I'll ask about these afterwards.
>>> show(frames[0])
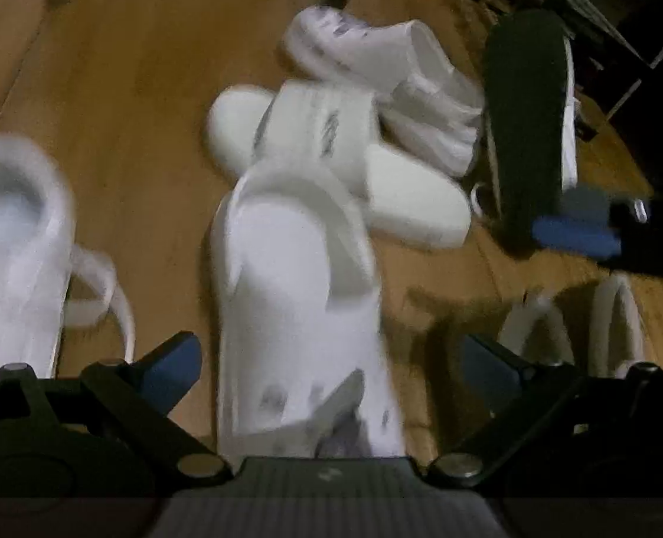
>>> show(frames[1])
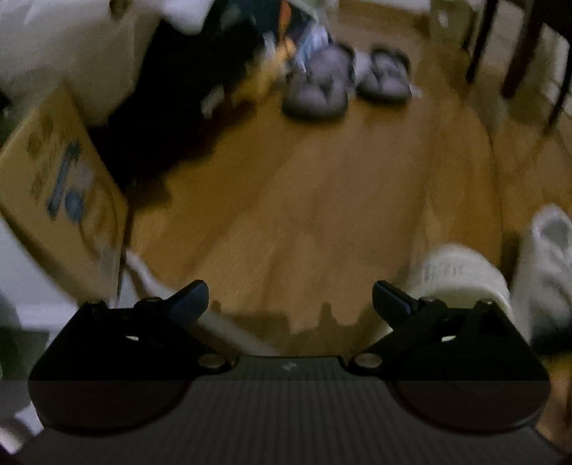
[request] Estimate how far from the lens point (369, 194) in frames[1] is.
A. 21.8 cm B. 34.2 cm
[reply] B.
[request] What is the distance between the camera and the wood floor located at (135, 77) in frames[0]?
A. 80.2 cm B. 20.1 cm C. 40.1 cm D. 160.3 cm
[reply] C.
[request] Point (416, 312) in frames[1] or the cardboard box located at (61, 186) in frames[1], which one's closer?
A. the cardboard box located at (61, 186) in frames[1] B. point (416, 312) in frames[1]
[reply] B.
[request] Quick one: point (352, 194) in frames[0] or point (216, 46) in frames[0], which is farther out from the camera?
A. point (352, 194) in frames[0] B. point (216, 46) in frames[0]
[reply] B.
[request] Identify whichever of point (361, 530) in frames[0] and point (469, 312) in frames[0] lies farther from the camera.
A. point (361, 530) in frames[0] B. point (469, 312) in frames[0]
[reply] B.
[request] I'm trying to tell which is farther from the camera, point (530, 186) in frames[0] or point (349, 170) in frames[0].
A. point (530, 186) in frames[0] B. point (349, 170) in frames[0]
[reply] A.
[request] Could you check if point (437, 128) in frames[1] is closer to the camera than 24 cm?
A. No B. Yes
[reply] A.
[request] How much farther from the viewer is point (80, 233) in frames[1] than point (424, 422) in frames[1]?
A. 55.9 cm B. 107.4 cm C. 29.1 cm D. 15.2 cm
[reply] D.
